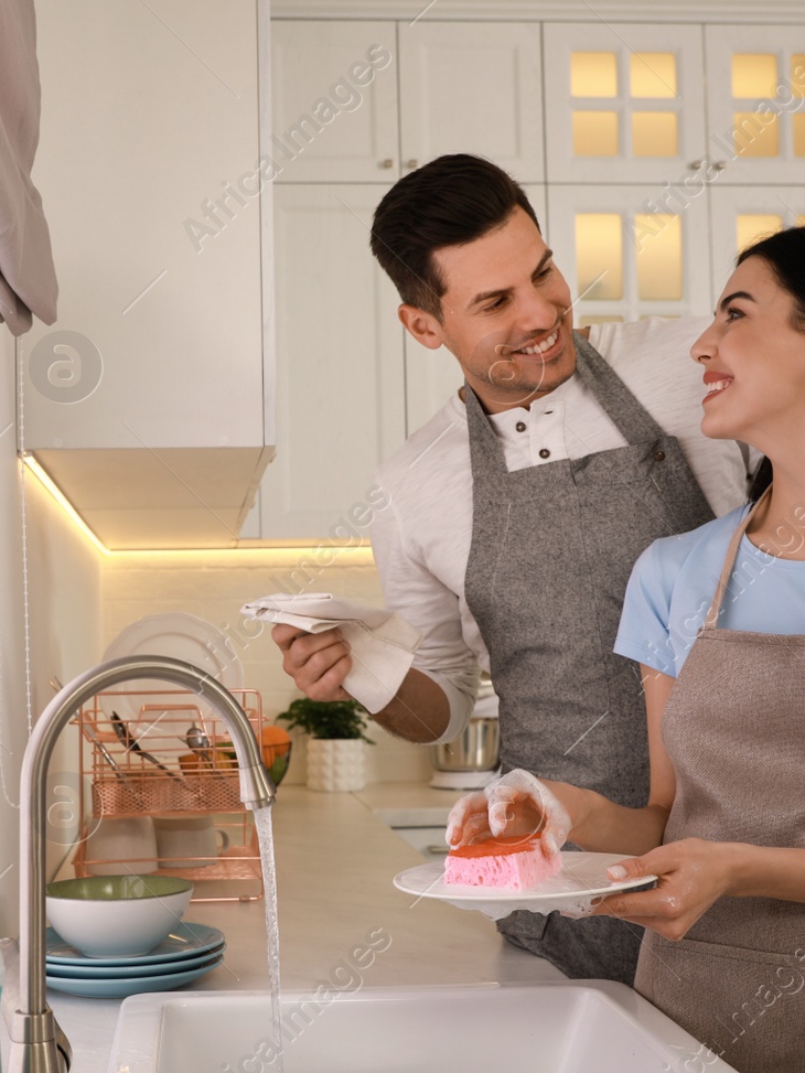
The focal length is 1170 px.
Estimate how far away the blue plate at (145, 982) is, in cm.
117.7
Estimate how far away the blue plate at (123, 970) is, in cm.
117.6
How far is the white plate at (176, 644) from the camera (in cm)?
209.0
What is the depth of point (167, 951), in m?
1.24
